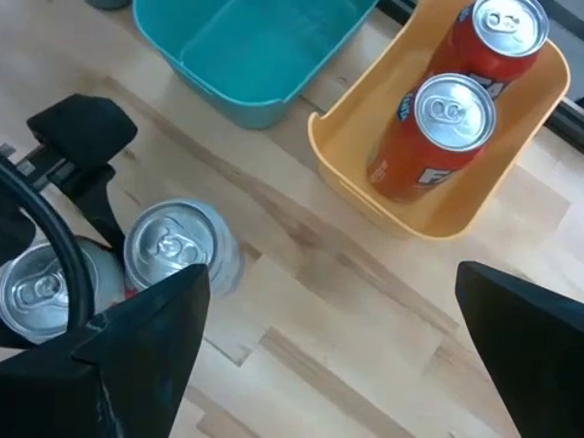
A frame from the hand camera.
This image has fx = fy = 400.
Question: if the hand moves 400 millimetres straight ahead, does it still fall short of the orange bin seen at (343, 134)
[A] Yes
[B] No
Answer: B

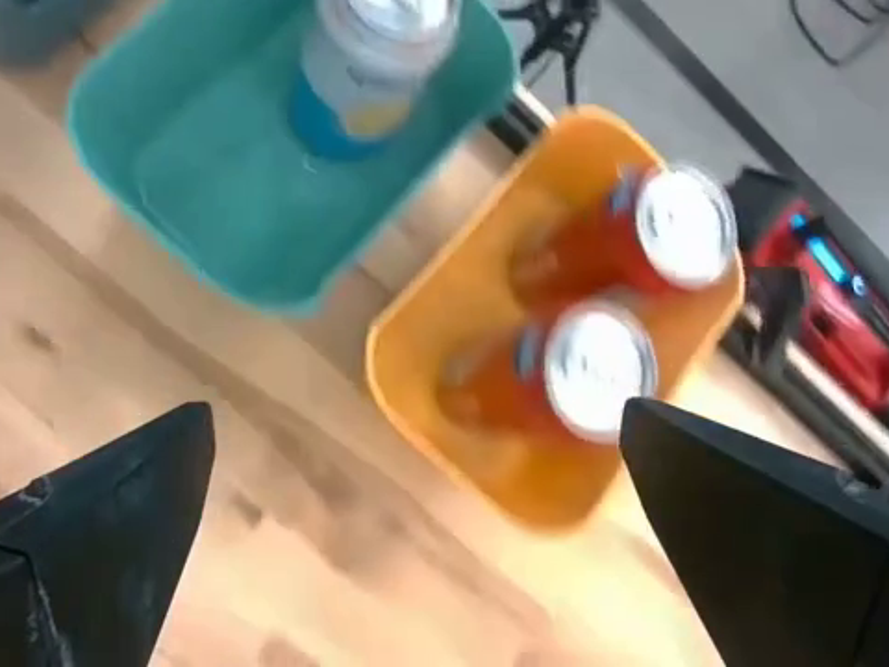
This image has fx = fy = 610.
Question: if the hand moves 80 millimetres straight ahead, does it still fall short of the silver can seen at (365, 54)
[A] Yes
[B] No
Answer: A

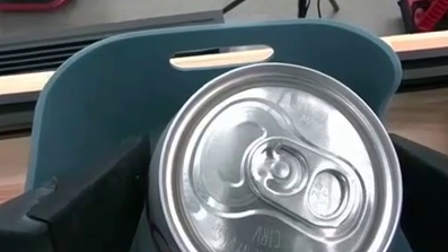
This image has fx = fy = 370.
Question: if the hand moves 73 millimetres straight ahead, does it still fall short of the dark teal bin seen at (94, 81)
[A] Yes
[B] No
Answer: B

